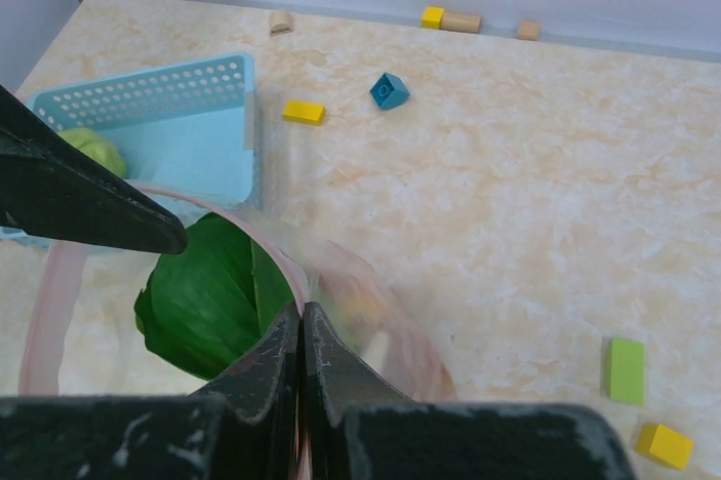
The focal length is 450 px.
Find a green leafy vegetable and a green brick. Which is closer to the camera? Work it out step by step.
Green leafy vegetable: pixel (213, 296), depth ≈ 22.2 cm
Green brick: pixel (624, 363), depth ≈ 38.6 cm
Depths: 22.2 < 38.6
Closer: green leafy vegetable
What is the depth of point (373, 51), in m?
0.600
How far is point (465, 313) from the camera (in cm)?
44.3
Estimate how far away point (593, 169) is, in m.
0.479
